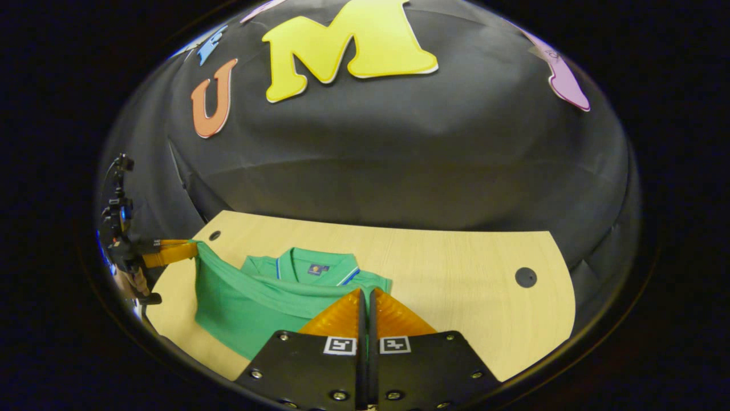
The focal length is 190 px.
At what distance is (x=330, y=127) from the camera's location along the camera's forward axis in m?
0.304

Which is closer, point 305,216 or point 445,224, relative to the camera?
point 445,224

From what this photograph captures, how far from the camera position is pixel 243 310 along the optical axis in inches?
9.05

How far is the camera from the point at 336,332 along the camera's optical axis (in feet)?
0.244

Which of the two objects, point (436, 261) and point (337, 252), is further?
point (337, 252)

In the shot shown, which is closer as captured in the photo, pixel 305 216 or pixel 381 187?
pixel 381 187

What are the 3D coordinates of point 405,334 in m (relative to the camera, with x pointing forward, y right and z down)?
(0.072, 0.021, 0.072)

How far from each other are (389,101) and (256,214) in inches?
21.82

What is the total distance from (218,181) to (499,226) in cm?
86.8

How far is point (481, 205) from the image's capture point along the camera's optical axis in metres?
0.318

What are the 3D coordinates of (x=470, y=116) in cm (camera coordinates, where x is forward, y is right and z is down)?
(21.9, 16.7, -16.9)

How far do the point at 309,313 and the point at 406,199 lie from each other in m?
0.300

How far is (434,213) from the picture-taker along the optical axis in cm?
36.4

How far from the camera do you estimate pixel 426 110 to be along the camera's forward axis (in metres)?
0.239

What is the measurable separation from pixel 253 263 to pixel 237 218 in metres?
0.299

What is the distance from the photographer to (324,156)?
34.8 centimetres

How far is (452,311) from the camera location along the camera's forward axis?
21.8 centimetres
